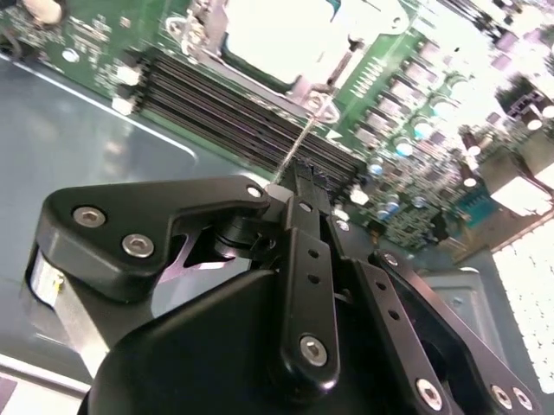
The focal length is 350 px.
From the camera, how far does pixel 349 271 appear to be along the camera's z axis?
0.10 meters

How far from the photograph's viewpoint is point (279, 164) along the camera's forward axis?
22.2 cm

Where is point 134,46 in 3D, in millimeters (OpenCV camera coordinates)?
(-77, -88, 187)

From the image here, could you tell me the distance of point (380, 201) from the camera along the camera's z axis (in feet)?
0.75

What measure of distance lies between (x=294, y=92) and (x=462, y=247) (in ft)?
0.46

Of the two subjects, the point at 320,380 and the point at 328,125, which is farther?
the point at 328,125

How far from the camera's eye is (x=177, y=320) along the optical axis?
0.06m

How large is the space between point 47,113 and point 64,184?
51 millimetres

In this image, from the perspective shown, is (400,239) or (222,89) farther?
(400,239)

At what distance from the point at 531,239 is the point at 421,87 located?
9.8 centimetres

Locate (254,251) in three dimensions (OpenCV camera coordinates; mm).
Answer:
(-7, 15, 113)

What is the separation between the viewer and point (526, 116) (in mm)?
167

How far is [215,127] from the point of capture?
0.21m

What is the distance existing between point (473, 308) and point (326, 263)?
0.13 m

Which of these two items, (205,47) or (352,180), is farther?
(352,180)

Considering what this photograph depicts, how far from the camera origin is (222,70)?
0.607ft

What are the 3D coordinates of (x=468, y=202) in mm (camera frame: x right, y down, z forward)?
(121, -2, 214)

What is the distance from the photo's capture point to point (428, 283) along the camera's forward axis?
19.7cm

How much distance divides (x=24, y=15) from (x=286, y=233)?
0.657ft

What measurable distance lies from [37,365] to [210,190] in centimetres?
8.5

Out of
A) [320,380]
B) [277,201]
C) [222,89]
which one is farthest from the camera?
[222,89]

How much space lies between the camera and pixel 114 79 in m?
0.20

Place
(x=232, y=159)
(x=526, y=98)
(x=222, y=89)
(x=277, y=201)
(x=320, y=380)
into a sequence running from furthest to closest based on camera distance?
(x=232, y=159) → (x=222, y=89) → (x=526, y=98) → (x=277, y=201) → (x=320, y=380)
